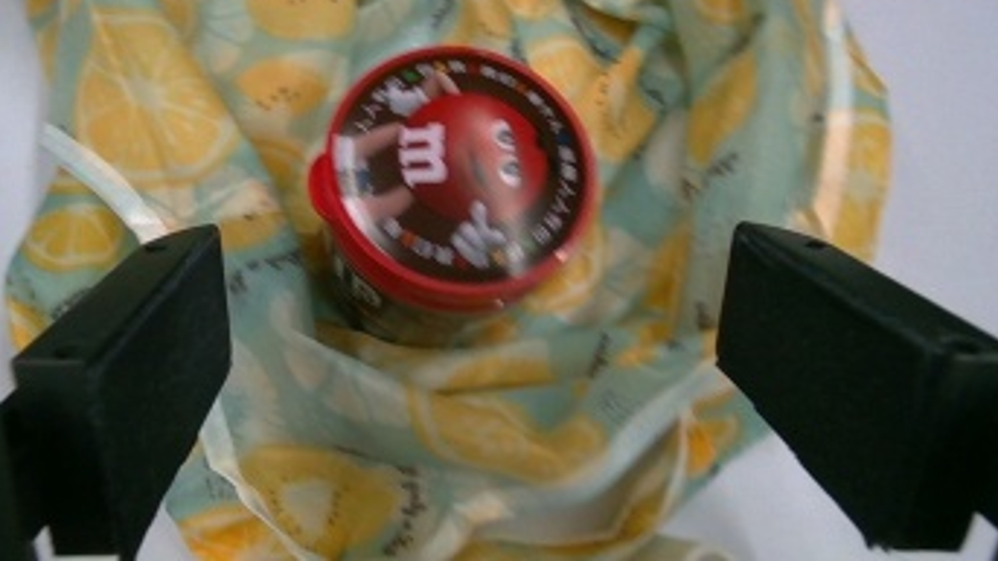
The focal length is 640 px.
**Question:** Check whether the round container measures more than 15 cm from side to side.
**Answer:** No.

